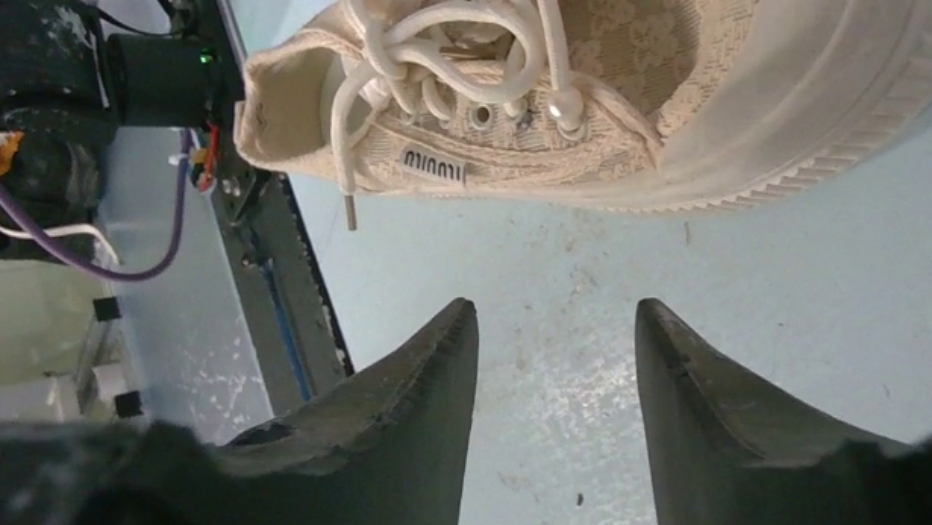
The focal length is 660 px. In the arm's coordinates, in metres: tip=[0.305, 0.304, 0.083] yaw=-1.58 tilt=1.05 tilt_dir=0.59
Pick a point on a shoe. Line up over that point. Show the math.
Shoe: at (670, 40)
Where the gripper would land: (727, 273)
Error right in the image ≈ 0.002 m
Error up in the image ≈ 0.066 m
Image right, in the arm's axes = (cos(yaw), sin(yaw)) = (cos(-1.58), sin(-1.58)) = (-0.009, -1.000)
Image up, in the arm's axes = (-sin(yaw), cos(yaw)) = (1.000, -0.009)
Move = error right × image right + error up × image up = 0.002 × (-0.009, -1.000) + 0.066 × (1.000, -0.009) = (0.066, -0.003) m
Target = tip + move = (0.305, 0.304) + (0.066, -0.003) = (0.371, 0.301) m
Distance to move = √(0.066² + (-0.003)²) = 0.066 m
Lined up before moving (within 0.02 m)? 0.066 ≥ 0.02, so no
